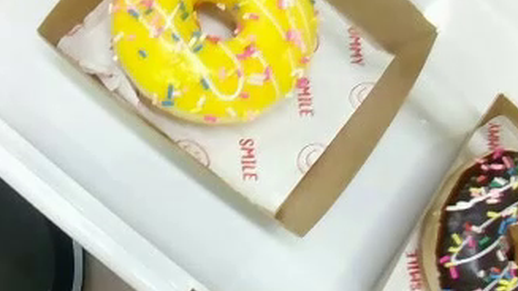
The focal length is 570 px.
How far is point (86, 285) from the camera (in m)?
0.247
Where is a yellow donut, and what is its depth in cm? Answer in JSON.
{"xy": [206, 79], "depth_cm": 23.2}
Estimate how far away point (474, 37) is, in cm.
29.7
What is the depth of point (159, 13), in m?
0.230
